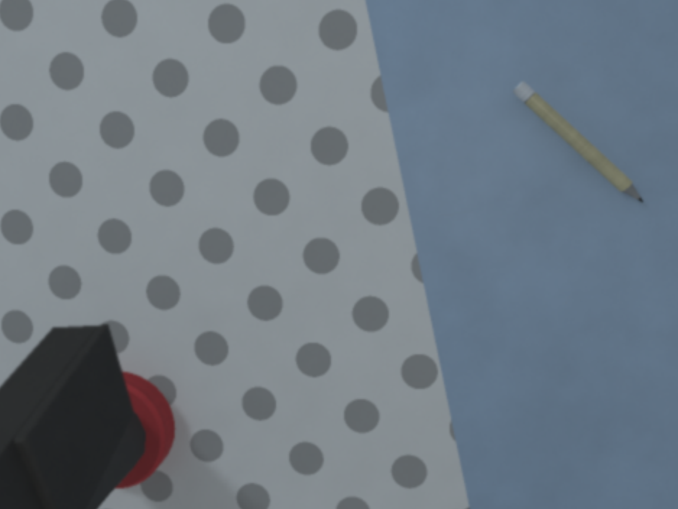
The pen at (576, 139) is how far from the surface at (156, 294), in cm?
32.5 centimetres

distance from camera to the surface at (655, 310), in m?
0.358 metres

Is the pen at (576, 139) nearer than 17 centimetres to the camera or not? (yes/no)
No

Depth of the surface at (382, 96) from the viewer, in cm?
36.0 centimetres

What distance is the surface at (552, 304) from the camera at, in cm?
36.6 centimetres

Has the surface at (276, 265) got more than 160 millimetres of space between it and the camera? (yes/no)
Yes

